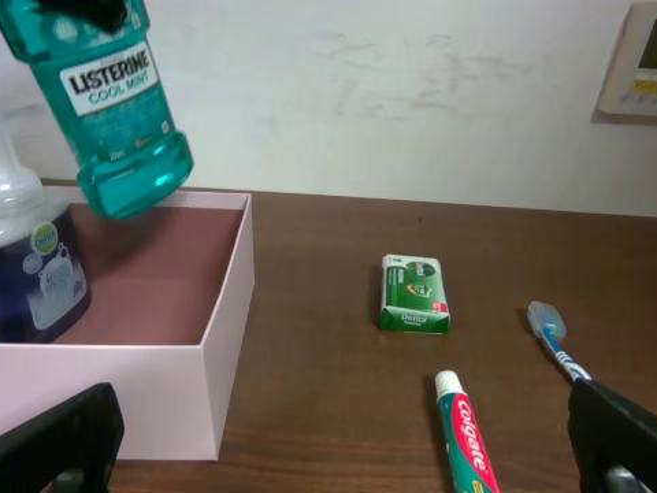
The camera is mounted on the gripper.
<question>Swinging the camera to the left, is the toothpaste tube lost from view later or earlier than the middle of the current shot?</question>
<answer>Earlier</answer>
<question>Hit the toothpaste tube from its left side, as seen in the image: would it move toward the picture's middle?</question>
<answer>No</answer>
